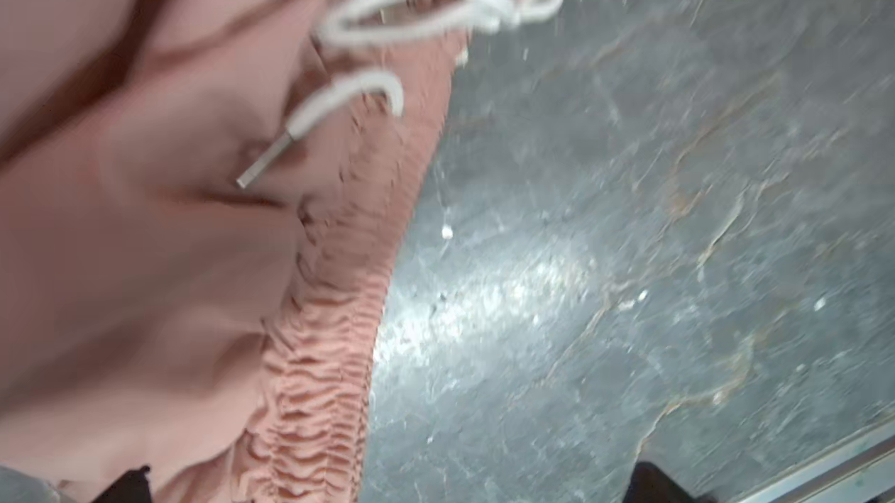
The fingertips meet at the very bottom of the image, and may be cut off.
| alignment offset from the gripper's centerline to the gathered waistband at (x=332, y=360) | left 1.7 centimeters, down 2.4 centimeters |
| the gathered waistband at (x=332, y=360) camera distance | 16.2 centimeters |
